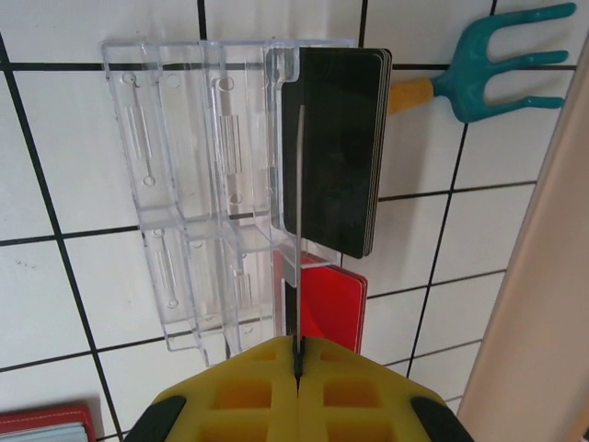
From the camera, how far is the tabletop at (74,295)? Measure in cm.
25.0 centimeters from the camera.
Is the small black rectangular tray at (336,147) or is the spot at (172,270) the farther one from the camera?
Looks like the spot at (172,270).
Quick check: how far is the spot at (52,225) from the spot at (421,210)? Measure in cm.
Best guess: 27.5 centimeters.
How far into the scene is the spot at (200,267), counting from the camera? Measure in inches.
Around 10.6 inches.
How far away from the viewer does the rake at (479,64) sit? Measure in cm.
Roughly 25.9 centimeters.
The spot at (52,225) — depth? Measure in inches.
I'd say 8.9 inches.
